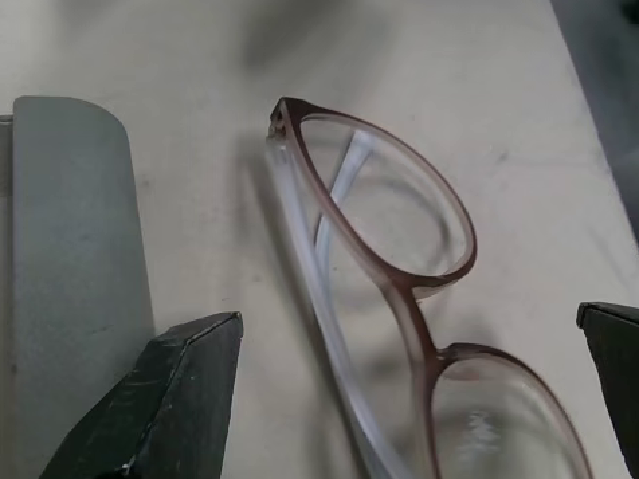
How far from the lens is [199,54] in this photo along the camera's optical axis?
0.516 ft

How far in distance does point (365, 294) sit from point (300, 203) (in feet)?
0.094

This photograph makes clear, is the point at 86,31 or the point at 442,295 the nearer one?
the point at 442,295

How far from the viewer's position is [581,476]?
0.361ft

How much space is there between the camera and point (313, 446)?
0.360ft

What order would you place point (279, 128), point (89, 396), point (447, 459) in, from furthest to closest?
point (279, 128) > point (447, 459) > point (89, 396)

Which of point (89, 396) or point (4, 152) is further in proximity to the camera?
point (4, 152)

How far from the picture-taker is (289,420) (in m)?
0.112

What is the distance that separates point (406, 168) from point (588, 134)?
0.195ft

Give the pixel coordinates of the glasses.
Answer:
(391, 275)

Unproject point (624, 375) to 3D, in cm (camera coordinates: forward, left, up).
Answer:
(8.4, -5.0, -2.2)

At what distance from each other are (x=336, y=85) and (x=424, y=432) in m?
0.099

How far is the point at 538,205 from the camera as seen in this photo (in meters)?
0.141

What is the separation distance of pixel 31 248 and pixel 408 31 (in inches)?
4.95

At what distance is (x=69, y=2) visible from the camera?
164 mm

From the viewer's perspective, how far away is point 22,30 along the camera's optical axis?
0.158m

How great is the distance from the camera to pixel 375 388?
11.5 centimetres

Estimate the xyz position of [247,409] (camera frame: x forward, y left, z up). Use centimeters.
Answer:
(11.2, 1.5, -3.6)
